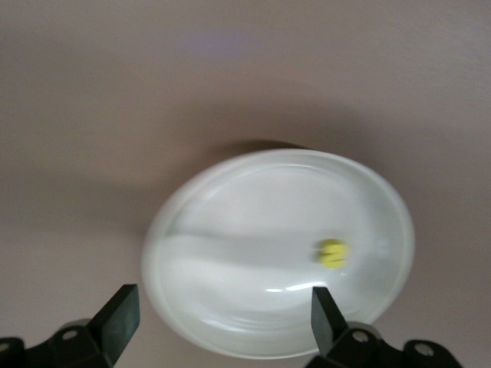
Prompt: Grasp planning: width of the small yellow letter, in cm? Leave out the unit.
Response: 2.2

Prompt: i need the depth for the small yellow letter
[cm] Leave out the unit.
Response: 23.9

